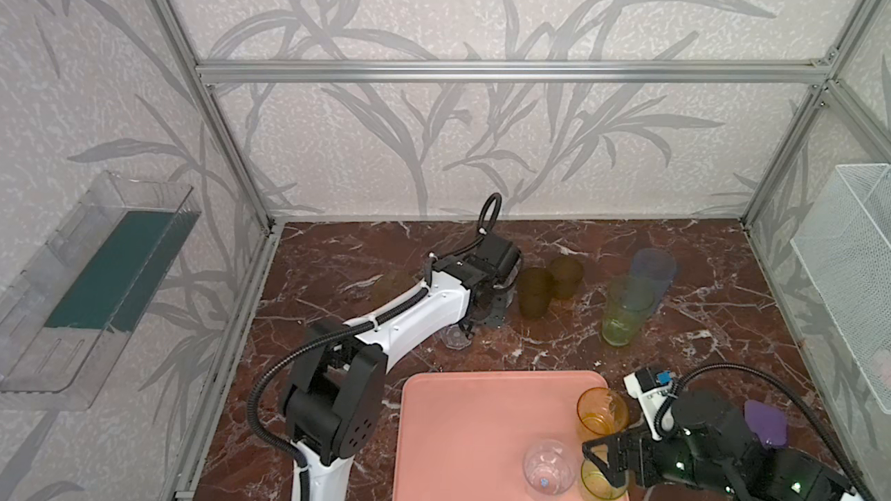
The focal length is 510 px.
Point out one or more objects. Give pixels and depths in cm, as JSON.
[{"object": "blue frosted plastic cup", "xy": [652, 272], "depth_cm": 100.7}, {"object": "pink plastic tray", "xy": [458, 463], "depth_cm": 85.6}, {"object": "tall green glass", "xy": [627, 304], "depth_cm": 94.0}]
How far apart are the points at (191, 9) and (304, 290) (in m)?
0.562
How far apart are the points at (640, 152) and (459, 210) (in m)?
0.445
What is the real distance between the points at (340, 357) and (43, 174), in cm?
47.6
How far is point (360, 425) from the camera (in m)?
0.532
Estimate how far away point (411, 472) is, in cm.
84.9
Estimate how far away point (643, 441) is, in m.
0.646
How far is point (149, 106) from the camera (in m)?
0.869
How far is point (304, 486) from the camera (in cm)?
56.7
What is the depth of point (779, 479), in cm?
52.9
